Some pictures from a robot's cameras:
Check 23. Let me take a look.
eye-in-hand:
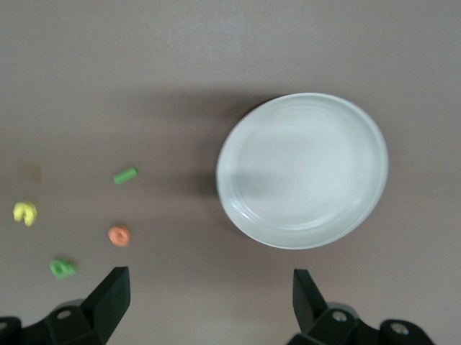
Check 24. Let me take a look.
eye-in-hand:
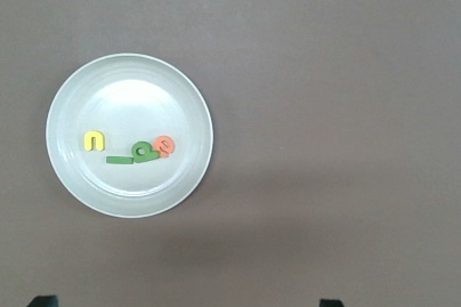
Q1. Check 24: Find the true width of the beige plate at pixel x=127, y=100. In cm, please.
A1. ~19.8 cm

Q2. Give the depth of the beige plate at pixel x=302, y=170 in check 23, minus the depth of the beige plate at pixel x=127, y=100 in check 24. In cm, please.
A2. -19.7 cm

